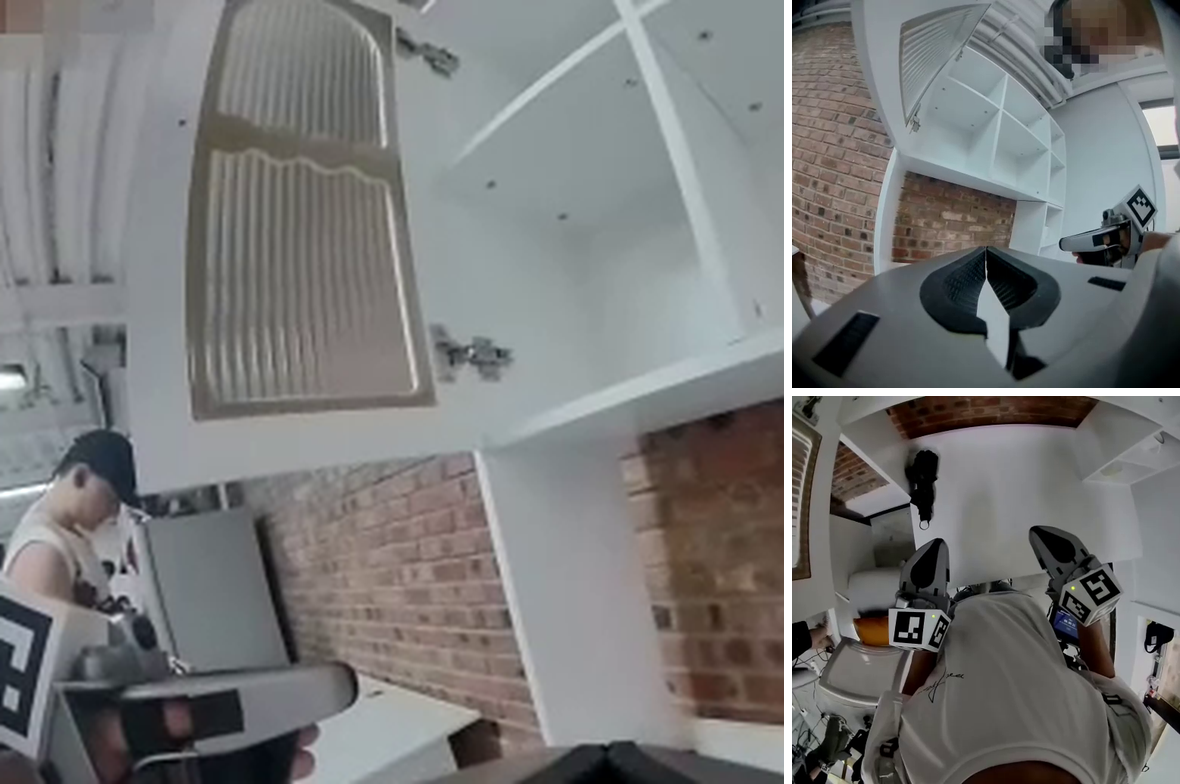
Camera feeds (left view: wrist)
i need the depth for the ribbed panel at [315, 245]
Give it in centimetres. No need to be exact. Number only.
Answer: 47
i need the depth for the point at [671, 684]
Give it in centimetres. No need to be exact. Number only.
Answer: 54
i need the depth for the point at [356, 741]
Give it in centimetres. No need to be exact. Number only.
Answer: 98
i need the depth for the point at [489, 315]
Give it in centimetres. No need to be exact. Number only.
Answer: 53
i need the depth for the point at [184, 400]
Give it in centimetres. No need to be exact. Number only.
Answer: 38
